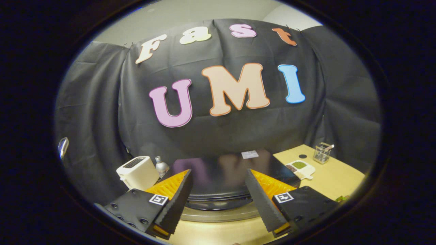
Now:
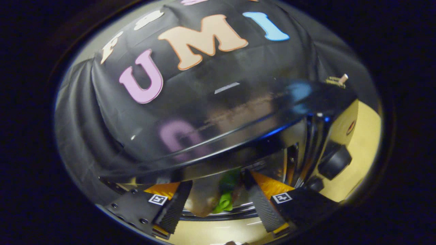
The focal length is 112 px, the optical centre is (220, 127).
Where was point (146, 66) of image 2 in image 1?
[181, 96]
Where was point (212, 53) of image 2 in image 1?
[239, 108]
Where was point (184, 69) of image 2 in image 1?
[214, 115]
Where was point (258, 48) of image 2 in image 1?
[275, 109]
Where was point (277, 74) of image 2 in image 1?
[281, 134]
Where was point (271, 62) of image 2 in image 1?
[281, 124]
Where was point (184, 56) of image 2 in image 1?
[217, 103]
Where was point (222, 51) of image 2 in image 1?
[247, 108]
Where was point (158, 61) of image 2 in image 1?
[194, 96]
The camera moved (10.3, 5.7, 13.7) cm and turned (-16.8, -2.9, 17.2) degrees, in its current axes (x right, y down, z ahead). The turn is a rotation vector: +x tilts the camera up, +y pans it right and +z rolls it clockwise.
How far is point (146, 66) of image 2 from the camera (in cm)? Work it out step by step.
Match in image 1: (181, 96)
Lens distortion: too large to triangulate
Estimated depth ≈ 38.5 cm
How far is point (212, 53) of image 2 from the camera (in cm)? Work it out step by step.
Match in image 1: (239, 108)
Lens distortion: too large to triangulate
Estimated depth ≈ 38.3 cm
